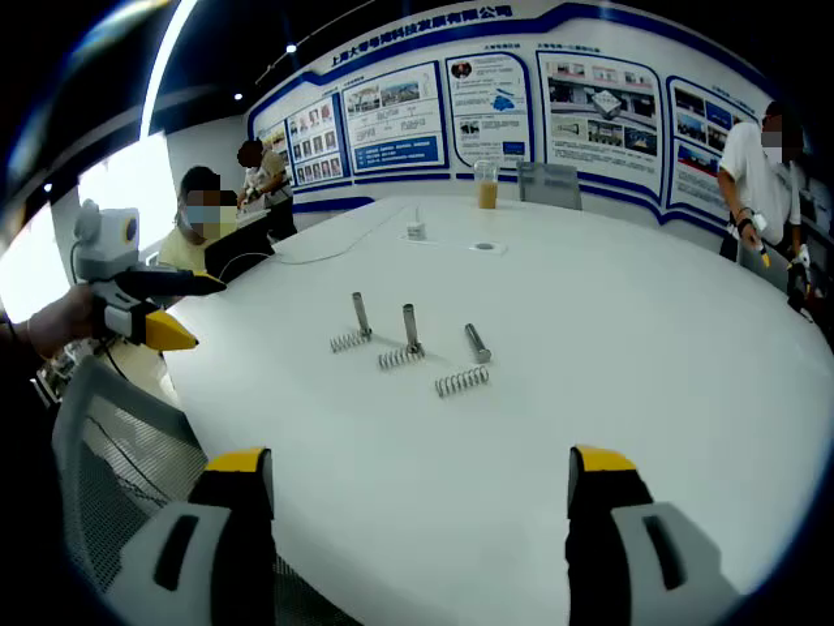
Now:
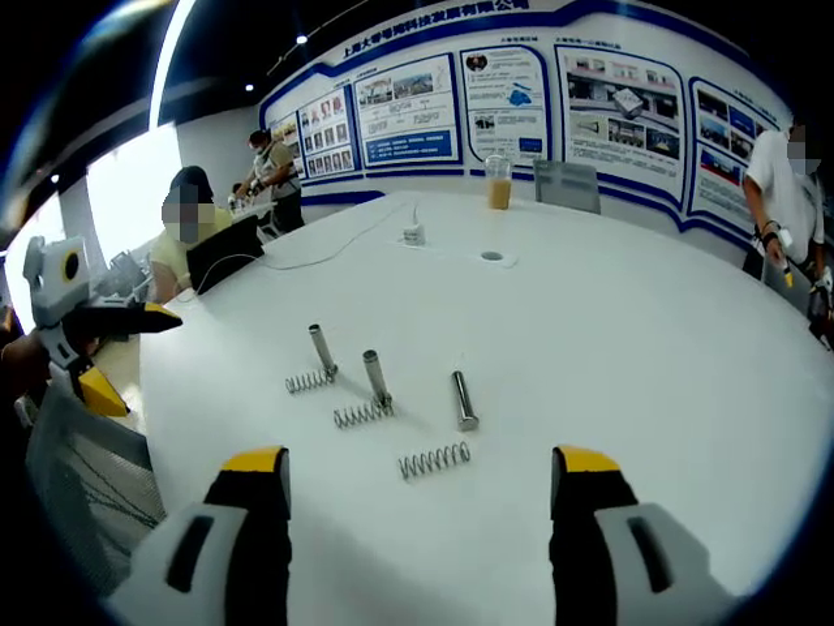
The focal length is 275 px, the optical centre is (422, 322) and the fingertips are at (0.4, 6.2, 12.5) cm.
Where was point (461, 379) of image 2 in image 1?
[473, 330]
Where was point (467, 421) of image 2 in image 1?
[482, 353]
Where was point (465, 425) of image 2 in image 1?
[482, 357]
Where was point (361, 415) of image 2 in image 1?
[399, 358]
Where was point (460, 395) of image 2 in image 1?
[474, 340]
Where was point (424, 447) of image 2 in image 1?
[453, 372]
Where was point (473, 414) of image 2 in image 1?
[487, 349]
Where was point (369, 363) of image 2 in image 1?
[407, 312]
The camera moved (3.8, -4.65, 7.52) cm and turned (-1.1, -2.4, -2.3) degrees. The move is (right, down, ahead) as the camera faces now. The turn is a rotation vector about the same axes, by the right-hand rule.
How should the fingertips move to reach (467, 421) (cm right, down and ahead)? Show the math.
In image 1: (482, 353)
Lens distortion: too large to triangulate
Estimated depth ≈ 20.2 cm
Right of the camera ≈ 3.5 cm
Down from the camera ≈ 7.7 cm
From the fingertips = (right, down, depth) − fingertips = (3.5, 7.7, 20.2) − (0.4, 6.2, 12.5) = (3.1, 1.5, 7.7) cm
Is that point where the fingertips would close? no
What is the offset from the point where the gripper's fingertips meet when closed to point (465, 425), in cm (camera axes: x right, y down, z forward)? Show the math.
In image 1: (482, 357)
Lens distortion: too large to triangulate
Estimated depth ≈ 20.5 cm
Right of the camera ≈ 3.5 cm
Down from the camera ≈ 8.2 cm
From the fingertips = (right, down, depth) − fingertips = (3.5, 8.2, 20.5) − (0.4, 6.2, 12.5) = (3.1, 2.0, 8.0) cm
Is that point where the fingertips would close? no
